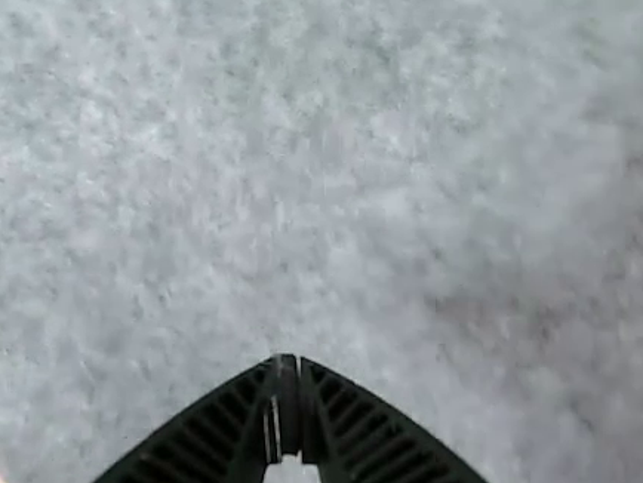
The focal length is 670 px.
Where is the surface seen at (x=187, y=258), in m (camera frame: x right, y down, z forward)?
(-0.036, 0.005, 0.182)

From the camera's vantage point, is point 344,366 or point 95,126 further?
point 344,366

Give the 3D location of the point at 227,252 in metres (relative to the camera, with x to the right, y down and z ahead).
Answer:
(-0.025, 0.003, 0.181)

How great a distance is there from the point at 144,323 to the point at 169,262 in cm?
2.1

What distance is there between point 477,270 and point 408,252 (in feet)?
0.07

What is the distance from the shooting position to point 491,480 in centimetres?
21.6

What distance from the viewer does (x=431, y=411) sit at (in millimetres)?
205

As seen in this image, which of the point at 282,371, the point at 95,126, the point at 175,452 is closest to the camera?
the point at 175,452

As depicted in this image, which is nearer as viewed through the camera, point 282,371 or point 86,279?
point 282,371

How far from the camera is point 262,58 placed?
16.0cm

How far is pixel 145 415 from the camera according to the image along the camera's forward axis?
204mm

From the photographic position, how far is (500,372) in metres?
0.20

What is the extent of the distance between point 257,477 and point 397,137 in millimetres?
91

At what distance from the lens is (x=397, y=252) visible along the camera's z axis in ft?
0.60

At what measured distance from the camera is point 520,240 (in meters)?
0.18

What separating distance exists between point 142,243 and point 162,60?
4.9 centimetres

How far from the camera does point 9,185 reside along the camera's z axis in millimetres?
172

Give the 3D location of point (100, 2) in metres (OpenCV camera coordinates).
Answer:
(-0.050, -0.054, 0.154)

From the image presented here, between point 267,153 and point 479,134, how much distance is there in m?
0.05

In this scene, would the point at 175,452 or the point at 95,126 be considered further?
the point at 95,126

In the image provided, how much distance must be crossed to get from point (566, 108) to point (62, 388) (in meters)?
0.16

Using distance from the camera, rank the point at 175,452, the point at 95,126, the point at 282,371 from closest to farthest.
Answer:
the point at 175,452, the point at 282,371, the point at 95,126

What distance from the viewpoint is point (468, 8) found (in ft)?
0.51
